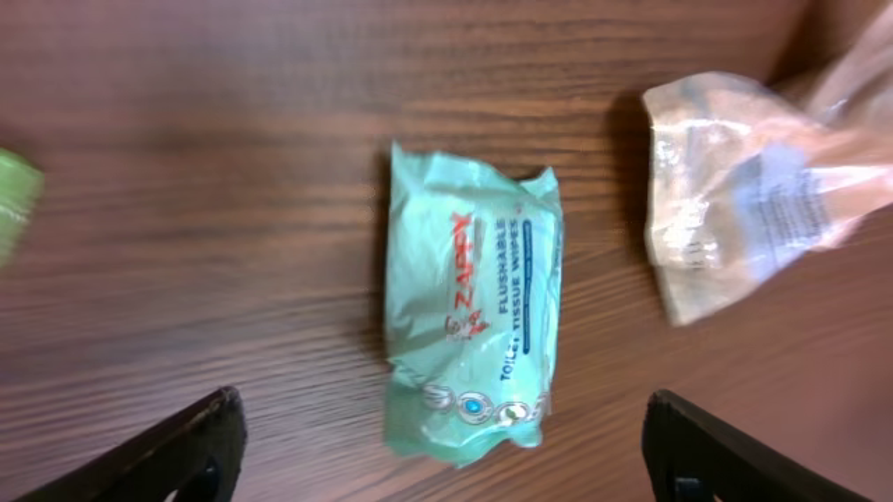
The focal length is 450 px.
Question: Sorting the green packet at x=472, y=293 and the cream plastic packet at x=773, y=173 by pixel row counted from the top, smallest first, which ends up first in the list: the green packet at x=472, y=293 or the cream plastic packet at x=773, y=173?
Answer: the cream plastic packet

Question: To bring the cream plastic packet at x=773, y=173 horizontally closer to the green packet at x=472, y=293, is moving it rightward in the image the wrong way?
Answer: yes

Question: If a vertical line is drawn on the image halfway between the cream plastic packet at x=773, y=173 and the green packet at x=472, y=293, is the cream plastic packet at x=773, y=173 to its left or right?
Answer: right

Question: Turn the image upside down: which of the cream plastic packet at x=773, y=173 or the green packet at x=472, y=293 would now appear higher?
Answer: the green packet

